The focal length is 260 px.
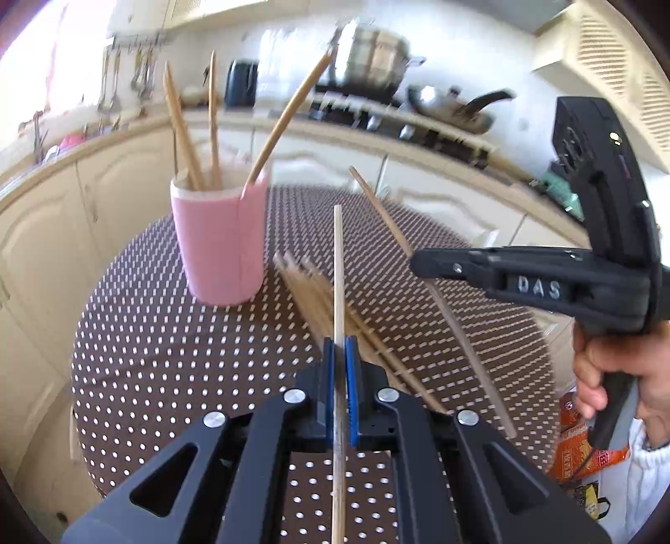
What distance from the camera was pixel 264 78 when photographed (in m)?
1.048

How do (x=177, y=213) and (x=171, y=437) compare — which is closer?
(x=171, y=437)

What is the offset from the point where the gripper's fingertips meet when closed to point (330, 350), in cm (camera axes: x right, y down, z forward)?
(-0.3, -0.4, -2.3)

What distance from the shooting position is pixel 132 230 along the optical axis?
73.9 centimetres

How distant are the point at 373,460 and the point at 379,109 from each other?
32.22 inches

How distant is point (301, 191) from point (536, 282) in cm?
42.9

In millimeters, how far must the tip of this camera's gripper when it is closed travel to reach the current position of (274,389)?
82

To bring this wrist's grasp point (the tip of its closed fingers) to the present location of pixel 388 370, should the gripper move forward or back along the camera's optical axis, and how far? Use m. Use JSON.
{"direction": "forward", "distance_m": 0.080}

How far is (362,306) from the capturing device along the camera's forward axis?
26.4 centimetres

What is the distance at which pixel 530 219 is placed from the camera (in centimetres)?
55.3

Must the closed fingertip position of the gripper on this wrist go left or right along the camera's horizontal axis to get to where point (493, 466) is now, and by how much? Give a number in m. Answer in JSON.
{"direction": "right", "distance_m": 0.043}

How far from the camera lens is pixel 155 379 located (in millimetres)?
156

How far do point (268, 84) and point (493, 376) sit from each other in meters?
1.534

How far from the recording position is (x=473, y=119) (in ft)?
1.908

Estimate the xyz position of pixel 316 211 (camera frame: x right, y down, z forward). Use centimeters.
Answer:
(-3.2, -11.0, 40.0)

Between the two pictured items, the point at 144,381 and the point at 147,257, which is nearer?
the point at 144,381

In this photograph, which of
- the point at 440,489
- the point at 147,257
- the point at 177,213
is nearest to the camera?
the point at 440,489

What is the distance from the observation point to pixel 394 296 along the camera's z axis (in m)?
0.285

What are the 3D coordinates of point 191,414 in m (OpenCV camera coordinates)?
(-0.105, 0.097, 0.146)

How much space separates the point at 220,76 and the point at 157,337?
64.53 inches

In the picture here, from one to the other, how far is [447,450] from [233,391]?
0.525ft

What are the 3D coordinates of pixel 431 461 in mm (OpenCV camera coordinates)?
(23, 45, 49)

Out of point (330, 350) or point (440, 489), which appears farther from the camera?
point (330, 350)

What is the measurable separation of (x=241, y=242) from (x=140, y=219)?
90.5 cm

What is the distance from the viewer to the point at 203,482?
1.58 inches

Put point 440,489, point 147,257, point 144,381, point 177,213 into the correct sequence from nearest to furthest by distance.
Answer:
point 440,489, point 144,381, point 177,213, point 147,257

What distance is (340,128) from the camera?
63.1 cm
